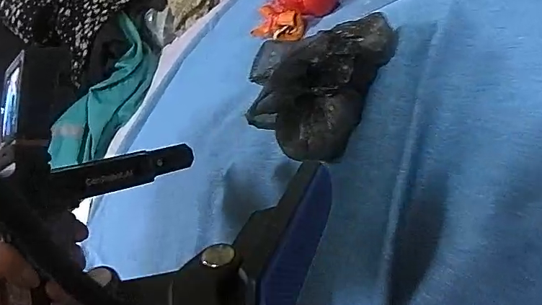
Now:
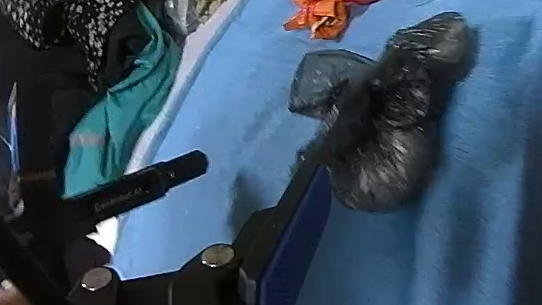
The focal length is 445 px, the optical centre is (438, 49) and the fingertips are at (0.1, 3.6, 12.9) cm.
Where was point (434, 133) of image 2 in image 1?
[358, 102]
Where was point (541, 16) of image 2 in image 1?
[444, 16]
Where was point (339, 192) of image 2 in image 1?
[283, 144]
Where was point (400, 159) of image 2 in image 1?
[330, 116]
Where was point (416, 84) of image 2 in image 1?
[344, 59]
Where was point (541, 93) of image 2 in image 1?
[438, 73]
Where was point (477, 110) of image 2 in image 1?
[392, 88]
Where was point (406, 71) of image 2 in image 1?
[336, 48]
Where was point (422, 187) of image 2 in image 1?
[346, 141]
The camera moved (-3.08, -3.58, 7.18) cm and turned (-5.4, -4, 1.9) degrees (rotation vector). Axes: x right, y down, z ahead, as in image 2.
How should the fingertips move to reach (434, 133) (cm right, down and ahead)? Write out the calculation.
Match in image 1: (358, 102)
Lens distortion: small
Corrected for the turn = (358, 102) rotated by (5.4, 4, -1.9) degrees = (391, 62)
Parallax in y = 62 - 133 = -71 px
Pixels from centre = 62 - 49 = 13 px
Depth = (focal length · move down - pixels from centre · move ahead) / parallax = (445 · (-3.58) - 13 · 7.18) / (-71) = (-1593.1 - 93.34) / (-71) = -1686.44 / (-71) = 23.8 cm
Right of the camera = (x - centre x) · depth / focal length = (434 - 438) · 23.8 / 445 = -0.2 cm
Down from the camera = (y - centre y) · depth / focal length = (133 - 49) · 23.8 / 445 = 4.5 cm
From the fingertips = (right, down, depth) - fingertips = (-0.2, 4.5, 23.8) - (0.1, 3.6, 12.9) = (-0.3, 0.9, 10.9) cm
If I closed now, would that point be between the fingertips? no
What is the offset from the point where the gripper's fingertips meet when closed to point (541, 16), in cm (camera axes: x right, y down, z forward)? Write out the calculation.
Match in image 1: (444, 16)
Lens distortion: small
Corrected for the turn = (444, 16) rotated by (5.4, 4, -1.9) degrees = (474, -27)
Parallax in x = 474 - 541 = -67 px
Pixels from centre = 474 - 438 = 36 px
Depth = (focal length · move right - pixels from centre · move ahead) / parallax = (445 · (-3.08) - 36 · 7.18) / (-67) = (-1370.6 - 258.48) / (-67) = -1629.08 / (-67) = 24.3 cm
Right of the camera = (x - centre x) · depth / focal length = (541 - 438) · 24.3 / 445 = 5.6 cm
Down from the camera = (y - centre y) · depth / focal length = (16 - 49) · 24.3 / 445 = -1.8 cm
From the fingertips = (right, down, depth) - fingertips = (5.6, -1.8, 24.3) - (0.1, 3.6, 12.9) = (5.5, -5.4, 11.4) cm
If I closed now, would that point be between the fingertips? no
